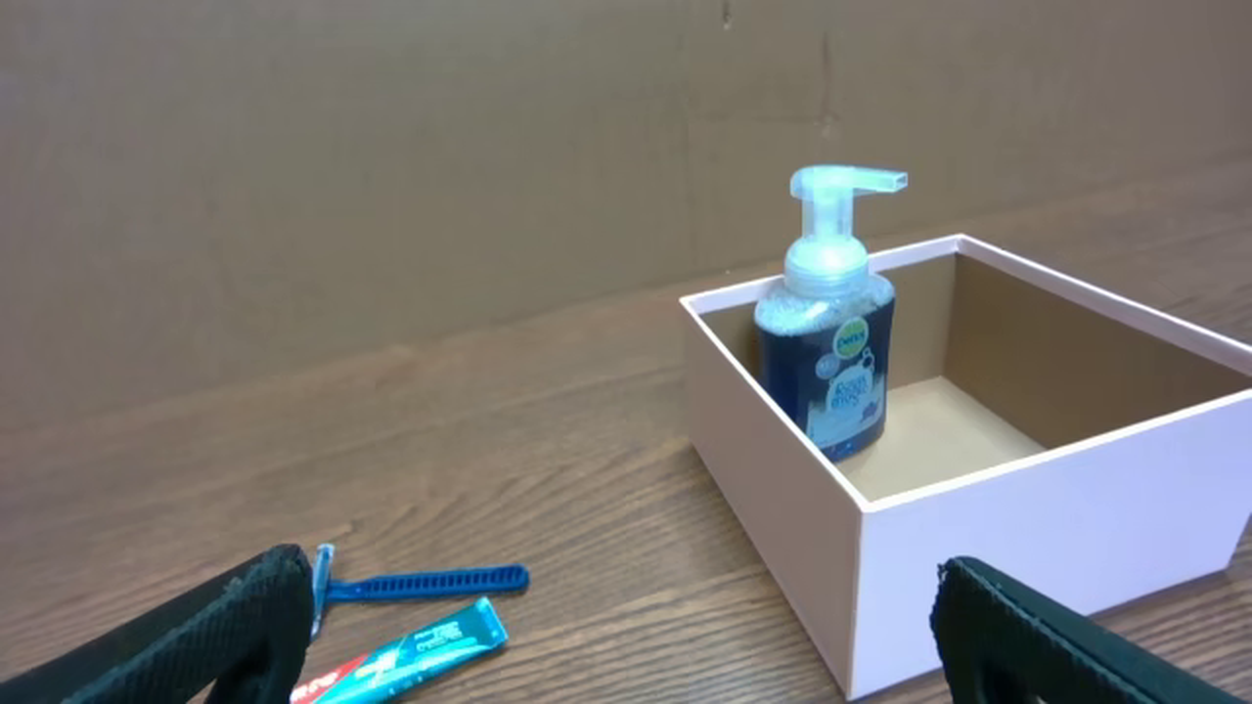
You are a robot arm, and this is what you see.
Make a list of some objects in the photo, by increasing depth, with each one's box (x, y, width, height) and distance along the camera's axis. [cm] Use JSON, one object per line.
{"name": "teal toothpaste tube", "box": [290, 596, 219, 108], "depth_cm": 27.4}
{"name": "white box", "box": [681, 235, 571, 463], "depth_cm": 29.5}
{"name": "soap dispenser bottle", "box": [755, 166, 153, 296], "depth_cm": 31.7}
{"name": "blue razor", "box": [311, 544, 219, 94], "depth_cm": 32.1}

